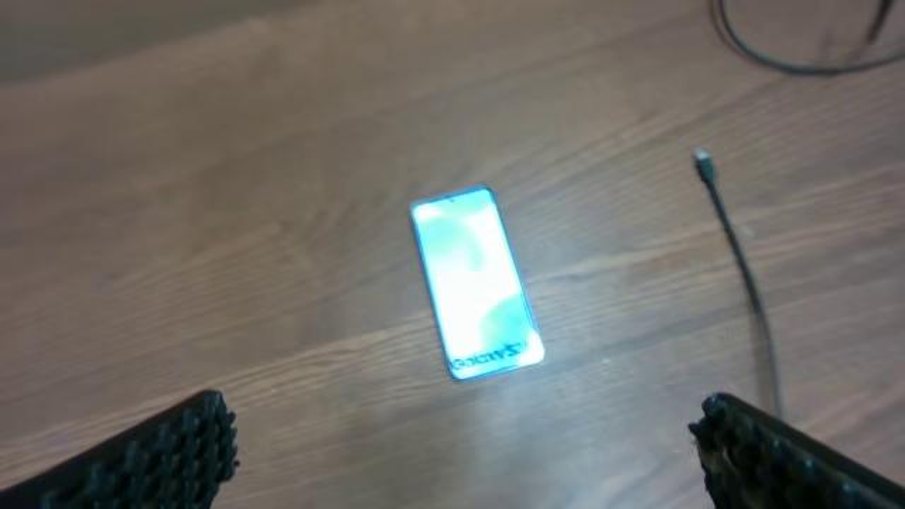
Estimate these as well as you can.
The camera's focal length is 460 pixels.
[request] Measure the sideways offset of the phone located at (485, 317) from the jaws. Use mm. Leave out the unit. Use signs: + is right.
[reply] +26
[request] In the direction the gripper is pointing, how far off is the phone located at (485, 317) (mm)? Leave out the unit.
[reply] 245
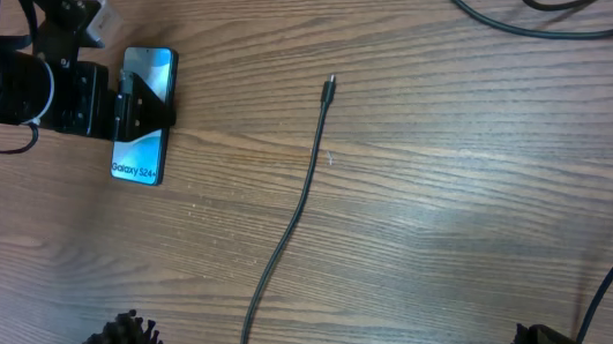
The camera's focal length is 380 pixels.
[request] Measure the sideways offset of the phone located at (139, 155) from the jaws. Use mm. Leave out the unit. Positive means right.
[reply] -238
[request] In the direction the gripper is pointing, how far off is the phone located at (139, 155) (mm)? Leave out the unit.
[reply] 345
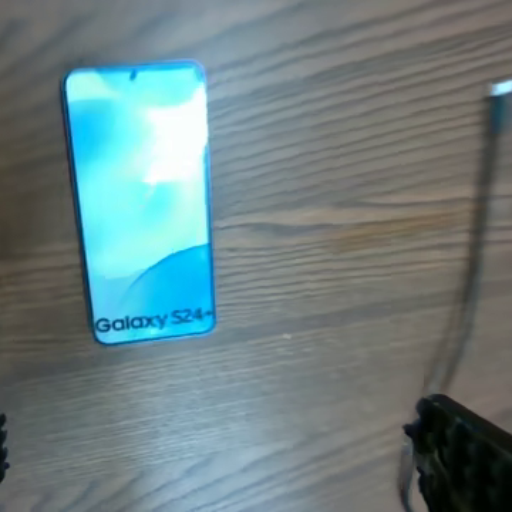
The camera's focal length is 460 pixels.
[request] Measure the sideways offset of the phone located at (134, 105) from the jaws. Use mm. Leave out the unit. Positive means right.
[reply] -34
[request] In the direction the gripper is pointing, how far off is the phone located at (134, 105) (mm)? Leave out the unit.
[reply] 189
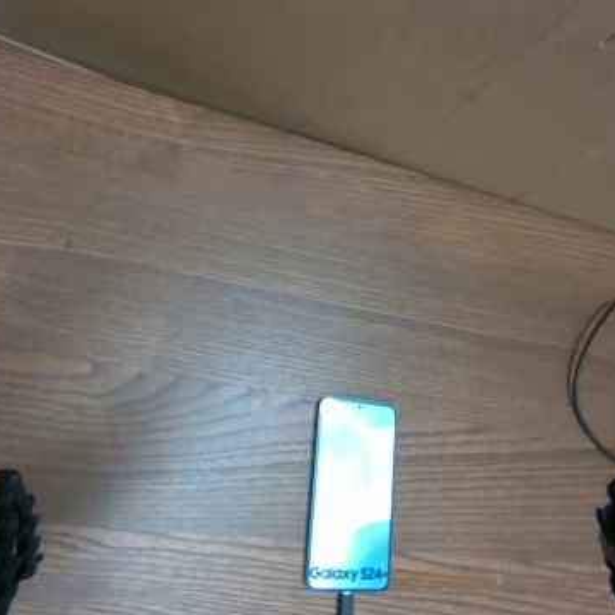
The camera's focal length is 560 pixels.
[request] Measure the sideways offset of the phone located at (349, 556) from the jaws. Use mm. Leave out the unit. Positive means right.
[reply] +36
[request] In the direction the gripper is pointing, how far off is the phone located at (349, 556) (mm)? Leave out the unit.
[reply] 257
